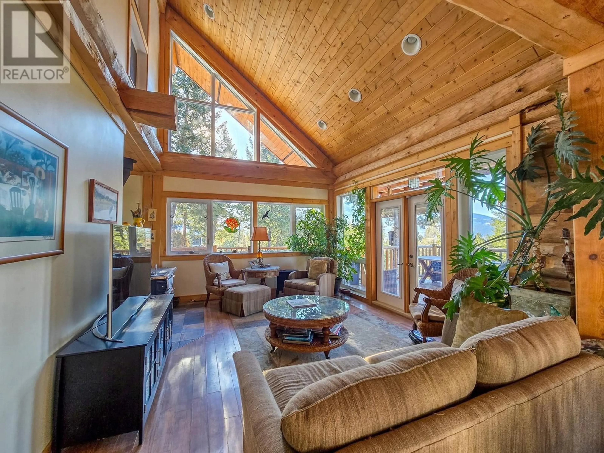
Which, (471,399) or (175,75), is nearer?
(471,399)

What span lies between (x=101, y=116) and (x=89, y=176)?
0.61 meters

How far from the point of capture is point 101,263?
7.45ft

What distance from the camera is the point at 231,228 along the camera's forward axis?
5.22m

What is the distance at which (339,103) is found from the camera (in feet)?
13.7

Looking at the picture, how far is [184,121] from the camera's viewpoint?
16.3 feet

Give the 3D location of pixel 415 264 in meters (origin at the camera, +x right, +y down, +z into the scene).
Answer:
(1.81, 0.61, 3.94)

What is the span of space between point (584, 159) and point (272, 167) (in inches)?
186

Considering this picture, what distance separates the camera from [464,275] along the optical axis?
2.70 metres

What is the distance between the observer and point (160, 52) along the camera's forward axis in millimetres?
4629

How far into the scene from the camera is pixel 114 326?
5.93 ft

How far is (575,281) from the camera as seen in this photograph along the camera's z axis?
5.15 feet

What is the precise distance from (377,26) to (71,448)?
4583 millimetres

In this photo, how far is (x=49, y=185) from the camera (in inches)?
57.2

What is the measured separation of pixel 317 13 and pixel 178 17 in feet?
10.9

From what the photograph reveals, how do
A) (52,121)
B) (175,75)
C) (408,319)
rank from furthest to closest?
(175,75), (408,319), (52,121)

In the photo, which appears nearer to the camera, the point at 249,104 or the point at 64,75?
the point at 64,75

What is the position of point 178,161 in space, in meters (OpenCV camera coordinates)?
(-2.39, -1.26, 4.77)

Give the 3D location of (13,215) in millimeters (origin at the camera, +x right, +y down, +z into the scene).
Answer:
(-1370, -51, 1167)

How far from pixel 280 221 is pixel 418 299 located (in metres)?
3.39

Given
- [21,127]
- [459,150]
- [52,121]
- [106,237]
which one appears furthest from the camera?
[459,150]

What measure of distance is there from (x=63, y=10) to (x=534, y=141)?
356 centimetres

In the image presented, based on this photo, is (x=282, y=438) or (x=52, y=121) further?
(x=52, y=121)
